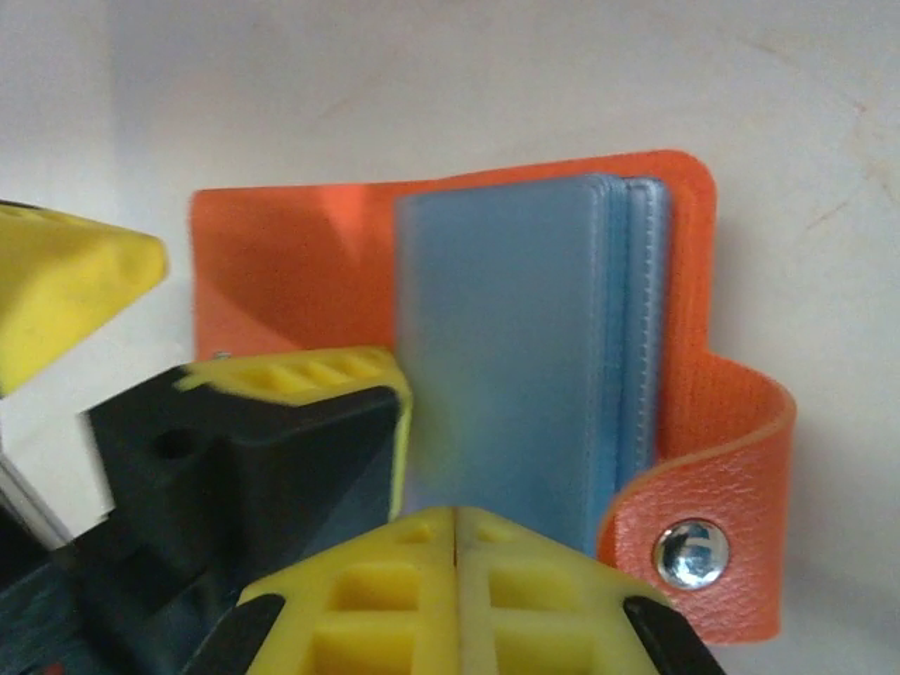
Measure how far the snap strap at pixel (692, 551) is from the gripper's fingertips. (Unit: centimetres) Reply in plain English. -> Straight-line range from the fingertips to the snap strap: 3.7 cm.
